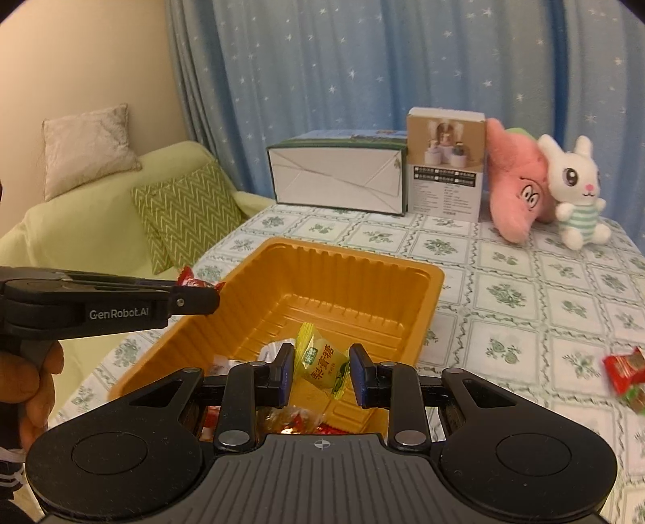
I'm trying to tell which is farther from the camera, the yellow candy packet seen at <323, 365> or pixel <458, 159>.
Pixel <458, 159>.
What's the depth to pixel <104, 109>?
~971 mm.
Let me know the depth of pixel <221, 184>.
~1200 mm.
